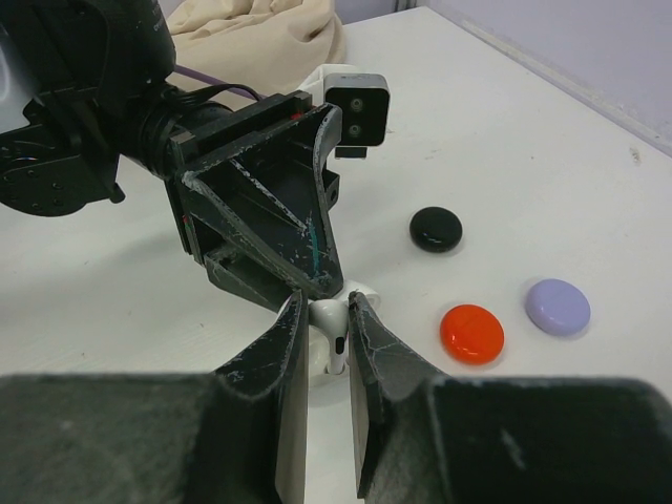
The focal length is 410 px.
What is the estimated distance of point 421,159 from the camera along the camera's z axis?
462 millimetres

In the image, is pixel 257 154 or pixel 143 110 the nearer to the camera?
pixel 257 154

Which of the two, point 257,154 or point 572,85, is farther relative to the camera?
point 572,85

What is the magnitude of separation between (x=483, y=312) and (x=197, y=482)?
320 mm

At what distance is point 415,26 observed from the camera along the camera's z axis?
0.664 metres

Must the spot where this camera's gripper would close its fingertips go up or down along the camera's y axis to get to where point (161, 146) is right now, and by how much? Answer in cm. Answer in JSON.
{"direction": "up", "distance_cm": 7.5}

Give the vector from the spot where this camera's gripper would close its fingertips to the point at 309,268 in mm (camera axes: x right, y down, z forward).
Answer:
(-9, -11, 13)

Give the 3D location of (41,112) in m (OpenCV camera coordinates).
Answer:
(-0.156, -0.074, 0.214)

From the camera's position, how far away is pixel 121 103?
22.3 centimetres

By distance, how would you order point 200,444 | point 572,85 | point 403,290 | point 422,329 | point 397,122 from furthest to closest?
point 572,85 → point 397,122 → point 403,290 → point 422,329 → point 200,444

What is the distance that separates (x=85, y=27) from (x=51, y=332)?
0.242 m

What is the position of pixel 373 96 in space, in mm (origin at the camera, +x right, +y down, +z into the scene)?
(23, -97, 252)

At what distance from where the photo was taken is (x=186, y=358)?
0.313 metres

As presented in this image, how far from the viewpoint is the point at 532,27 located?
1.868 ft

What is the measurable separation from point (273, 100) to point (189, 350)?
0.666 ft

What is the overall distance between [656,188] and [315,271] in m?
0.464

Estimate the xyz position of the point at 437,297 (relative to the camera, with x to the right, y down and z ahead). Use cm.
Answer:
(8.7, 3.8, 35.2)

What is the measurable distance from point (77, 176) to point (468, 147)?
0.398 metres

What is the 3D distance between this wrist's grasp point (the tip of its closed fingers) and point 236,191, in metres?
0.071

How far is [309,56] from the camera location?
1.619ft

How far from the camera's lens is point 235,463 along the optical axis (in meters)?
0.044

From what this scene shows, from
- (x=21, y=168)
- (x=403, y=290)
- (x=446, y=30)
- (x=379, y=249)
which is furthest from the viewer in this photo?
(x=446, y=30)

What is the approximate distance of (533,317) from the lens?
33.5 centimetres

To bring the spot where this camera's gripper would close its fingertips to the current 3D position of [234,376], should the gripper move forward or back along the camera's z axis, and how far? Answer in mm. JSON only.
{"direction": "back", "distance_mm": 75}

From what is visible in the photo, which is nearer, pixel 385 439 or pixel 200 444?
pixel 200 444

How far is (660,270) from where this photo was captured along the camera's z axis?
37.6 centimetres
